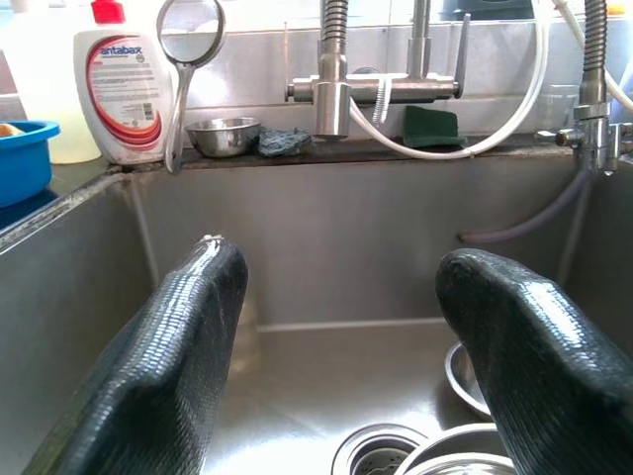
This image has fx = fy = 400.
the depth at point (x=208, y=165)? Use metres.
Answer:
0.432 metres from the camera.
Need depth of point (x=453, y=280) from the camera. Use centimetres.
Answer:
Its depth is about 9.5 centimetres.
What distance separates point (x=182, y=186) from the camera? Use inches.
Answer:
Roughly 17.2 inches.
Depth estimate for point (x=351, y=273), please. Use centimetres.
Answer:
I'd estimate 49.0 centimetres.
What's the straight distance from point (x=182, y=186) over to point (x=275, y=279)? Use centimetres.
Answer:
About 15.4 centimetres, straight-line.
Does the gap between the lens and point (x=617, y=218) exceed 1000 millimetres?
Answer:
no
